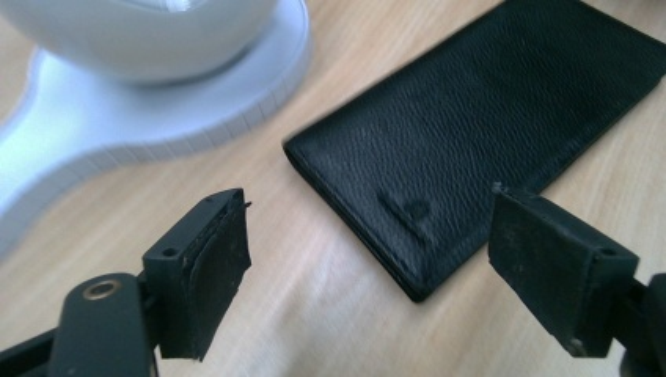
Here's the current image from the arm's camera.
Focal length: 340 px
- Which one is closer up, pixel [167, 245] or pixel [412, 165]?
- pixel [167, 245]
- What's the range from the camera to pixel [319, 347]? In m, please.
- about 0.131 meters
- Depth of pixel [201, 41] from the viewer? In m, please.
- about 0.146 meters
- Give me the direct distance from pixel [167, 245] to pixel [319, 347]. In m, please.
- about 0.084 meters
- Give me the range from the camera to pixel [157, 60]. In m, please.
- about 0.146 meters
- From the camera, how far is pixel [533, 153]? In m, please.
- about 0.154 meters
- Estimate depth: pixel [35, 173]. In m, please.
- about 0.164 meters
